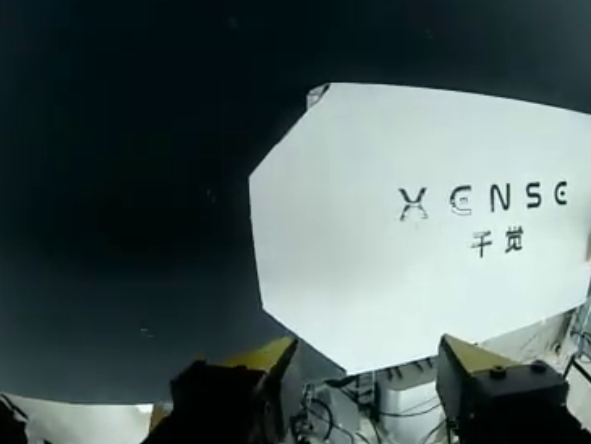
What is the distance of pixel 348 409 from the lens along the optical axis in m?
1.07

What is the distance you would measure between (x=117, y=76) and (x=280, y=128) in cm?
10.4

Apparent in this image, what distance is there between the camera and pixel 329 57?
0.17 m

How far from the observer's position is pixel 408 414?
975 millimetres

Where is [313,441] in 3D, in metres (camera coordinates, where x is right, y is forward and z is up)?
(0.023, 1.005, -0.753)

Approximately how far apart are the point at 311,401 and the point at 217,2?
1.21 metres

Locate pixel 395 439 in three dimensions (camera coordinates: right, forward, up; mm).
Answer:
(326, 1032, -807)

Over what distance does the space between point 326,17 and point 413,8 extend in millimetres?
54

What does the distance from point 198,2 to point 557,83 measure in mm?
256

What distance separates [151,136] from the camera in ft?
0.59

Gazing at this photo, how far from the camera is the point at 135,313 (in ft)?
0.72

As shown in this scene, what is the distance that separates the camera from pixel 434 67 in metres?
0.18

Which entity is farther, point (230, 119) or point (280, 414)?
point (230, 119)

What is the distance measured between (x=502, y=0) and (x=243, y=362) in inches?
9.98

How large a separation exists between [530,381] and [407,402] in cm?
108.2

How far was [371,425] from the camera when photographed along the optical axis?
1.10m

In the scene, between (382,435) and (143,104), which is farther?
(382,435)

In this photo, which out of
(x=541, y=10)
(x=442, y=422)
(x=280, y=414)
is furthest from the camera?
(x=442, y=422)

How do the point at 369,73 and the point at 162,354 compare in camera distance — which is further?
the point at 162,354

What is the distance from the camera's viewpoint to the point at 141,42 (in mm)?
160

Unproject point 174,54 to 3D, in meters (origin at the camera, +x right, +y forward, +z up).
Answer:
(-0.072, 0.165, 0.091)

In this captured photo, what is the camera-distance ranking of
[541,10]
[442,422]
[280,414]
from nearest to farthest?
[280,414] → [541,10] → [442,422]

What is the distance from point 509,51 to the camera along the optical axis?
0.582 feet
